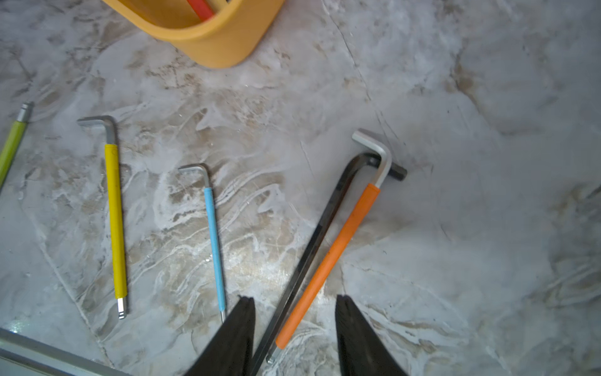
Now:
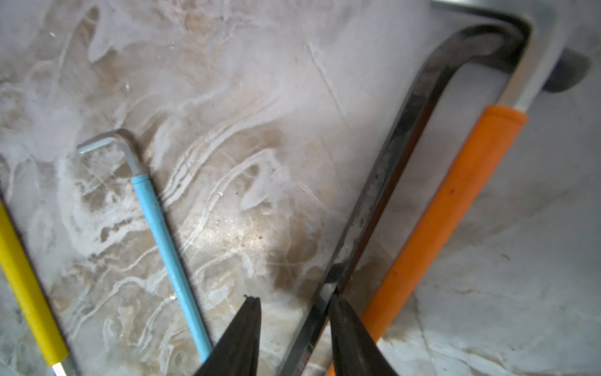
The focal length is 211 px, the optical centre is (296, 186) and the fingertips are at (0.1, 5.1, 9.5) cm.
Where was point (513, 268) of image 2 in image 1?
[388, 259]
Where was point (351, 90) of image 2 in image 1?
[317, 164]
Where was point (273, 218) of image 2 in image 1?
[273, 219]
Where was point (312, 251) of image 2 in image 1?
[291, 239]
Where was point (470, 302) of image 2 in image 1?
[368, 276]
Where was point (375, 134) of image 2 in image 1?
[327, 184]
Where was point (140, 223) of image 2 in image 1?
[199, 213]
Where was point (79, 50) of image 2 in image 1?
[191, 124]
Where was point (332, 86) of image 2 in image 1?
[309, 160]
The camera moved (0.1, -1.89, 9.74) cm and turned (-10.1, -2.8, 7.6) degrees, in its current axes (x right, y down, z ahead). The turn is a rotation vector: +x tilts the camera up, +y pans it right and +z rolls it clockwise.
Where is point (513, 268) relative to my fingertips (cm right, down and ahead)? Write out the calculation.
Match in image 1: (388, 259)
Lens distortion: small
With the camera's turn undone = (388, 259) rotated by (10.1, 2.8, -7.6) degrees = (403, 208)
Parallax in x = 403 - 513 = -110 px
Pixels from centre = 403 - 296 = 107 px
Depth = (focal length * move right - pixels from centre * move ahead) / parallax = (211 * 0.1 - 107 * 9.74) / (-110) = (21.1 - 1042.18) / (-110) = -1021.08 / (-110) = 9.3 cm
Right of the camera ~ 9.6 cm
Down from the camera ~ 3.4 cm
Offset = (right, down, depth) - fingertips = (9.6, 3.4, 9.3) - (0.1, 5.1, 9.5) = (9.5, -1.7, -0.2) cm
Between the fingers? no
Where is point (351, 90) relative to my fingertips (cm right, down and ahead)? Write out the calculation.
Match in image 1: (317, 164)
Lens distortion: small, but non-square pixels can throw off triangulation
Depth by eye ~ 8.6 cm
Right of the camera ~ 2.3 cm
Down from the camera ~ -3.7 cm
Offset = (right, down, depth) - fingertips = (2.3, -3.7, 8.6) - (0.1, 5.1, 9.5) = (2.2, -8.8, -0.9) cm
Between the fingers? no
